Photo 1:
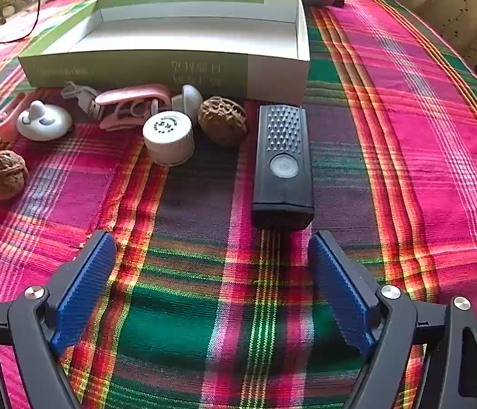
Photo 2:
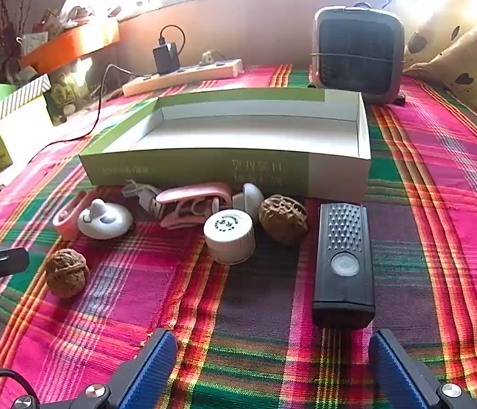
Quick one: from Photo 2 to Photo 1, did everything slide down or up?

up

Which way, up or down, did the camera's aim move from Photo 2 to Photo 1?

down

